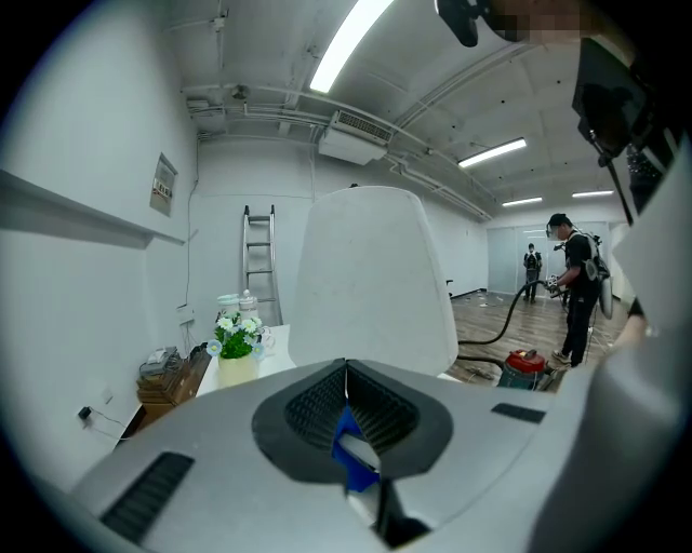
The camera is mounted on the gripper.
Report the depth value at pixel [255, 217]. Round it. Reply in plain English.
6 feet or so.
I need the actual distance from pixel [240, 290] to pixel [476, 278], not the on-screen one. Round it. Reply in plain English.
The distance is about 21 feet.
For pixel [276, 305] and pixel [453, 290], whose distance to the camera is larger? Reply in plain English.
Pixel [453, 290] is further.
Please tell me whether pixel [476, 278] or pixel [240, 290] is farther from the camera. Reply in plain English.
Pixel [476, 278], I'd say.
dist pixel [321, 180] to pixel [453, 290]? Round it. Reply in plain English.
Looks like 14 feet.
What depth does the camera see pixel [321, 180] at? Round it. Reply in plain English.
I'd say 8 feet.
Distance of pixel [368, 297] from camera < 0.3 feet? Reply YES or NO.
NO.
